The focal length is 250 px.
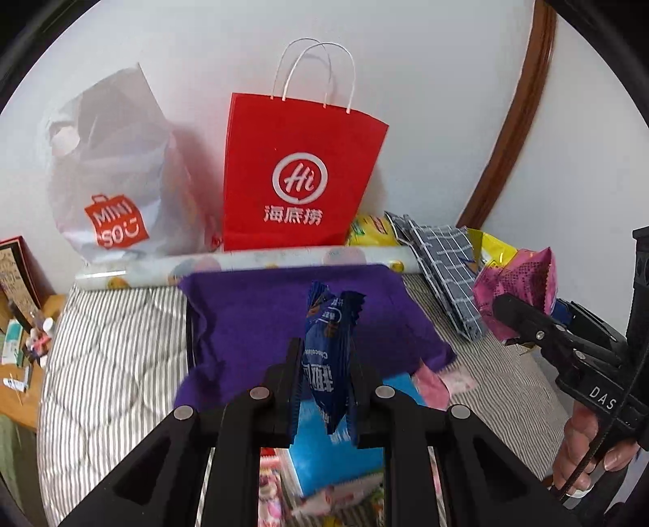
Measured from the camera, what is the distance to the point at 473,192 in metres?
0.61

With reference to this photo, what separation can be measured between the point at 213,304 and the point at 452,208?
680 mm

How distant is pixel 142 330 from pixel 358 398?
317 millimetres

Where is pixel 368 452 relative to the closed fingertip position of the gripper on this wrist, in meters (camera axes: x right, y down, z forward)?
(0.042, 0.114, 0.047)

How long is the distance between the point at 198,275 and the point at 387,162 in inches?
17.31

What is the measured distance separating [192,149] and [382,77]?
369mm

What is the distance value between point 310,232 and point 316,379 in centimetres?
34.9

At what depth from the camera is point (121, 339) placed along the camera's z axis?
0.25m

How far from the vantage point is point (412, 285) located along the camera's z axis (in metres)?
0.48

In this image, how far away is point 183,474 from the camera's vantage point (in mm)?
40

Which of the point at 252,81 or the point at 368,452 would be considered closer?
the point at 368,452

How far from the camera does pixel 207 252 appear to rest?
15.76 inches

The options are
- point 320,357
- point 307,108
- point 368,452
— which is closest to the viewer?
point 320,357

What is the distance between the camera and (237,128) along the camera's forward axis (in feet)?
0.88

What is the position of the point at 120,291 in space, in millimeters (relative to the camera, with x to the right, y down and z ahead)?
(-309, 15, 294)

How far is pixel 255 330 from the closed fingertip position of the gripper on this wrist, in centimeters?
20.3

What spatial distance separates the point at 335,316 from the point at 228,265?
0.28 m

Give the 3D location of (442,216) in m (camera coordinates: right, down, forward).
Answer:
(0.363, -0.195, 0.660)

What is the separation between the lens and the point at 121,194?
226 mm

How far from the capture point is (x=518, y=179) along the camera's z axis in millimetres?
488

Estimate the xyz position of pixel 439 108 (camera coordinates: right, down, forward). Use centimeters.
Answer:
(26.3, -38.3, 40.4)

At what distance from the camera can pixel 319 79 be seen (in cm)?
32.0

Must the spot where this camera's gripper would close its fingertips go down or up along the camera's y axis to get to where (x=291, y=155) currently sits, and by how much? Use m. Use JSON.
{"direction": "up", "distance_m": 0.216}

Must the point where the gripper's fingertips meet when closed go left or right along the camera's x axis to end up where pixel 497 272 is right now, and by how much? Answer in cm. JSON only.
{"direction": "right", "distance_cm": 11.9}

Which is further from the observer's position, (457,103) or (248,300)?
(457,103)

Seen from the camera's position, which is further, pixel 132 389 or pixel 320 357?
pixel 132 389

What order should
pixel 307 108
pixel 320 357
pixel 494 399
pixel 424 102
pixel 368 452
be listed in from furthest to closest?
pixel 424 102, pixel 494 399, pixel 307 108, pixel 368 452, pixel 320 357
